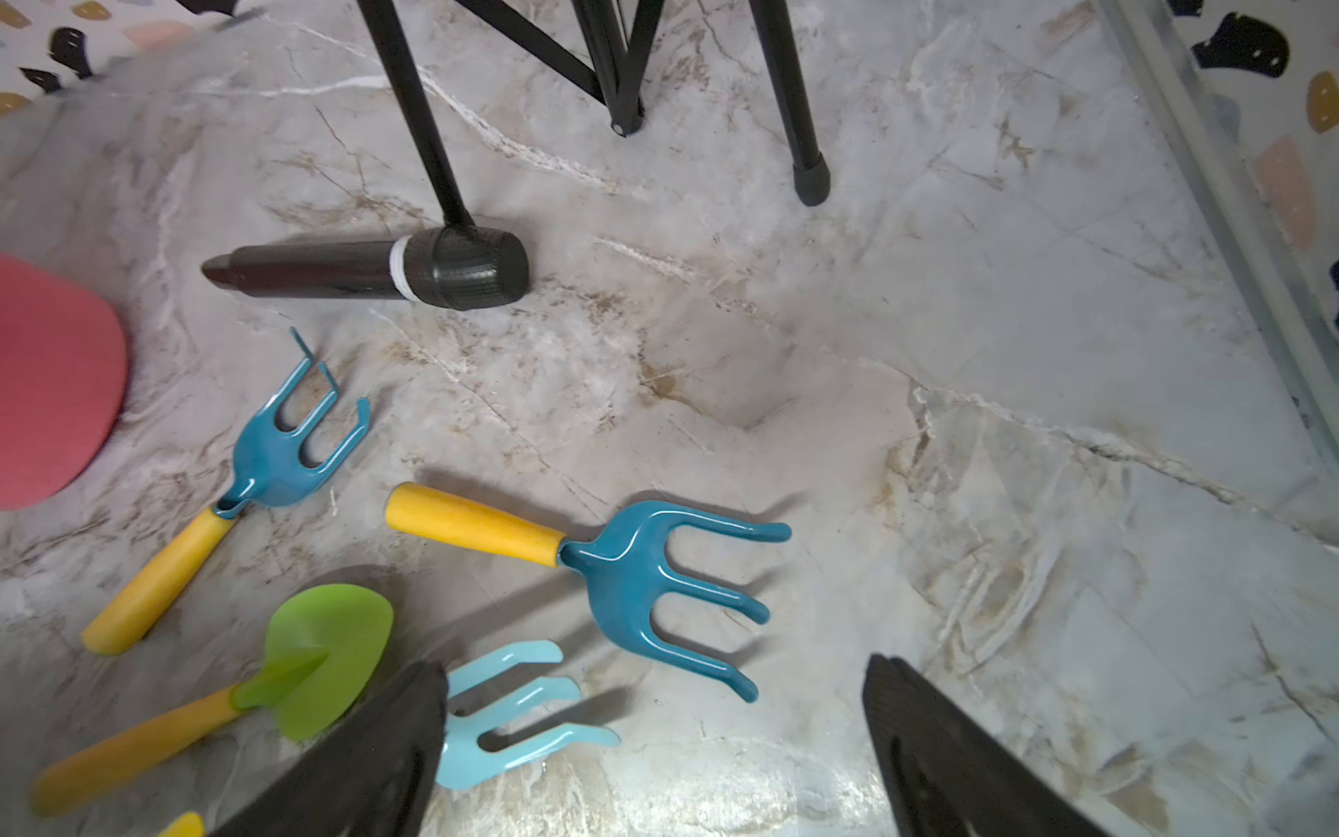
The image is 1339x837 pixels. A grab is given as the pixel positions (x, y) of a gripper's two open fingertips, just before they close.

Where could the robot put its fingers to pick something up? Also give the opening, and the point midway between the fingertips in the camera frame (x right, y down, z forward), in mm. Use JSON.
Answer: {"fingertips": [[356, 332], [385, 237]], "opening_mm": 63, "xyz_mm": [-188, -80, 306]}

